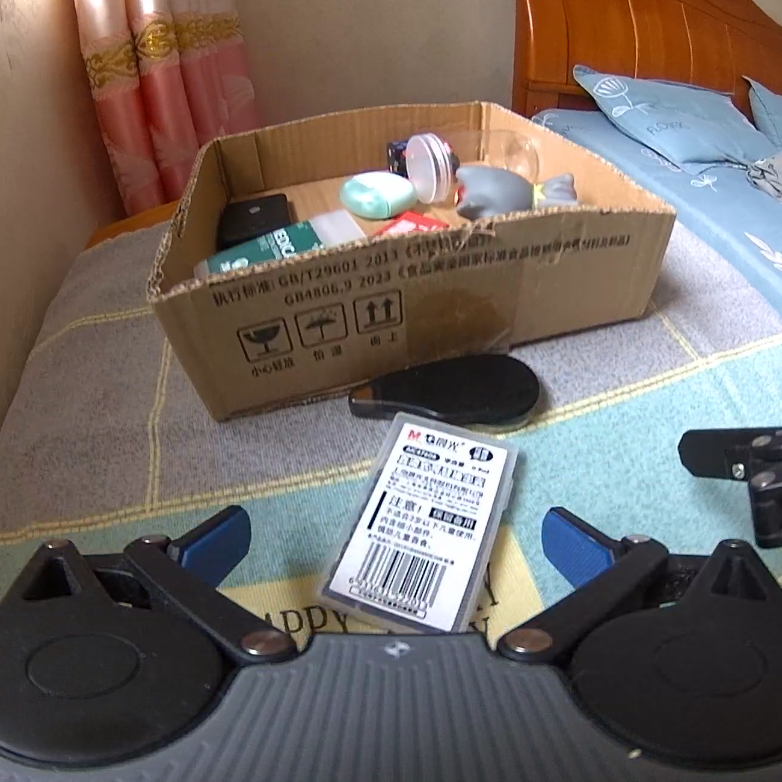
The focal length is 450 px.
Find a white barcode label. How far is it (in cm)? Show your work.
Pixel: (409, 555)
Edge pixels: (368, 500), (482, 544)
Size in pixels = sqrt((482 - 368)**2 + (544 - 500)**2) = 122 px
Real size ~ 4.6 cm
Depth = focal length * real size / size in pixels = 450 * 4.6 / 122 = 17.0 cm
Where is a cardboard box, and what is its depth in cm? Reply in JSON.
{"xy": [313, 324], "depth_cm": 17.9}
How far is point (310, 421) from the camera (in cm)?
20.7
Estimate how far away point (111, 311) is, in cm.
26.6
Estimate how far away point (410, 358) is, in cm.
21.0
